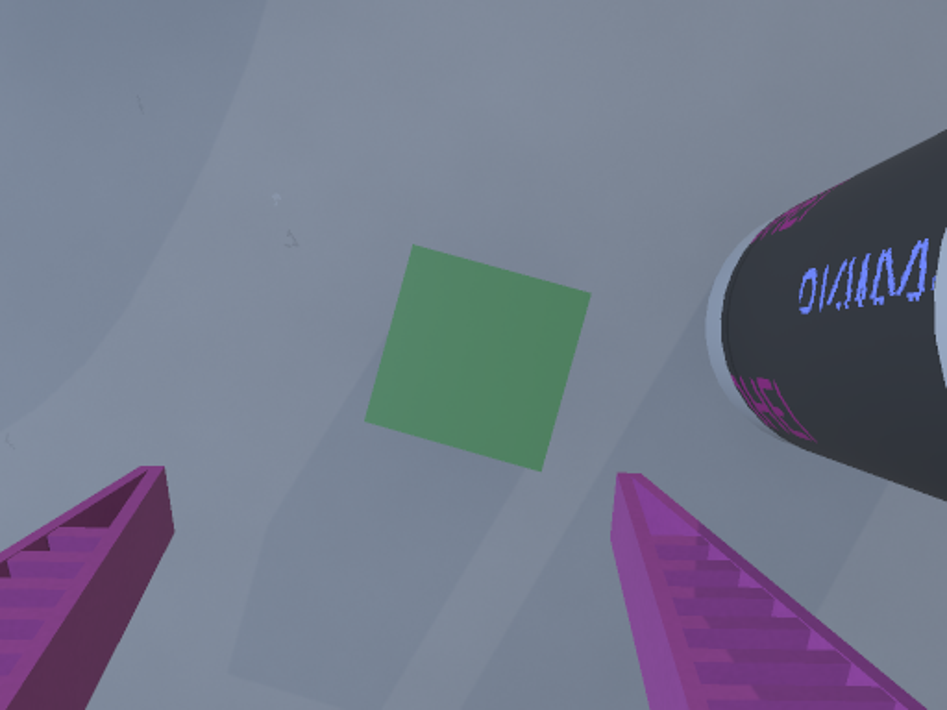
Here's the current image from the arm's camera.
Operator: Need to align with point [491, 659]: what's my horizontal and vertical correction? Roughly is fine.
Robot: Adjust 1in right and 3in down.
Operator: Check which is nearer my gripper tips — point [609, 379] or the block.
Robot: The block.
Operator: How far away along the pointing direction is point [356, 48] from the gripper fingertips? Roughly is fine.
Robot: That'd be 4in.
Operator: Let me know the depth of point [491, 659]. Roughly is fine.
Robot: 8in, roughly.
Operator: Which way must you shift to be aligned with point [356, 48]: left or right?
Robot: Hmm, left.
